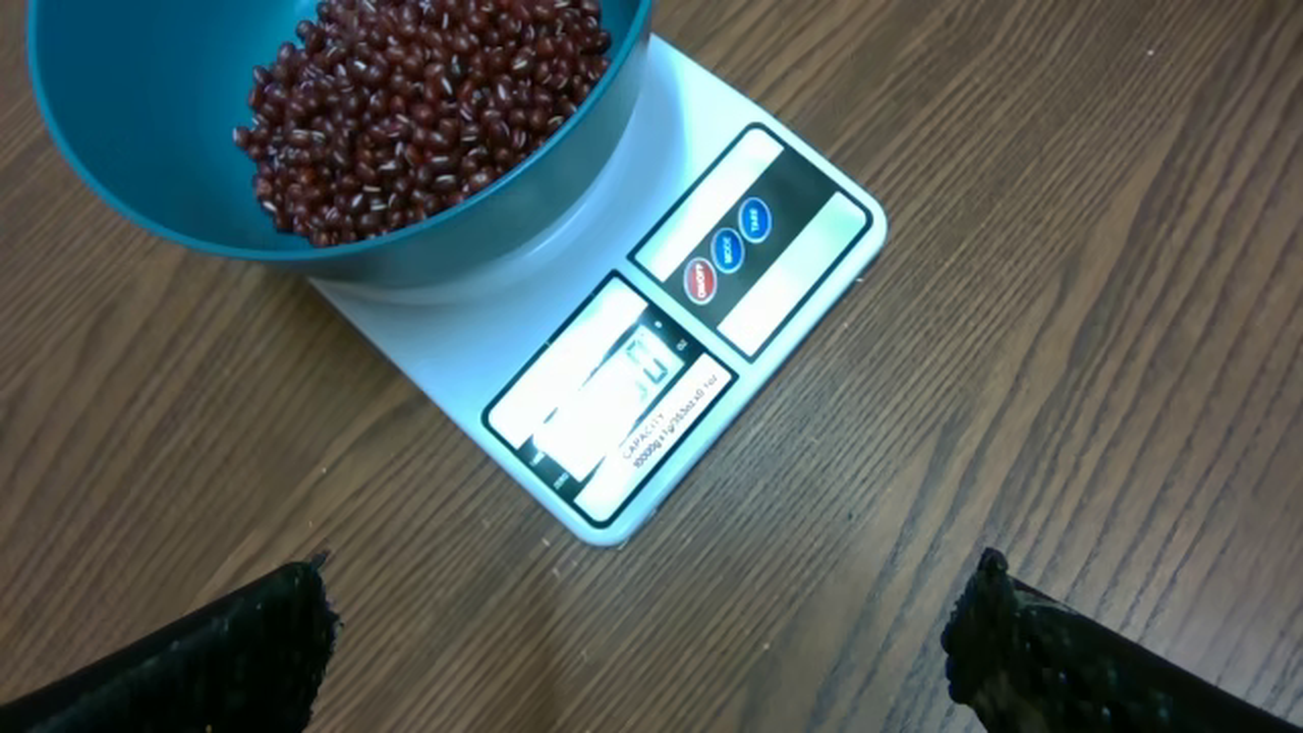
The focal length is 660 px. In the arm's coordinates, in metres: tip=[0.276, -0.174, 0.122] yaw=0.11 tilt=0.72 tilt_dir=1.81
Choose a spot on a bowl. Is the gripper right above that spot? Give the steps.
Bowl: pixel (489, 194)
Going straight down, the gripper lands at: (694, 569)
Error right in the image ≈ -0.039 m
Error up in the image ≈ 0.082 m
Image right, in the arm's axes = (cos(yaw), sin(yaw)) = (cos(0.11), sin(0.11)) = (0.994, 0.110)
Image up, in the arm's axes = (-sin(yaw), cos(yaw)) = (-0.110, 0.994)
Move = error right × image right + error up × image up = -0.039 × (0.994, 0.110) + 0.082 × (-0.110, 0.994) = (-0.048, 0.077) m
Goal = tip + move = (0.276, -0.174) + (-0.048, 0.077) = (0.228, -0.097) m
Distance to move = √((-0.048)² + 0.077²) = 0.091 m
Lined up (within 0.02 m)? 0.091 ≥ 0.02, so no
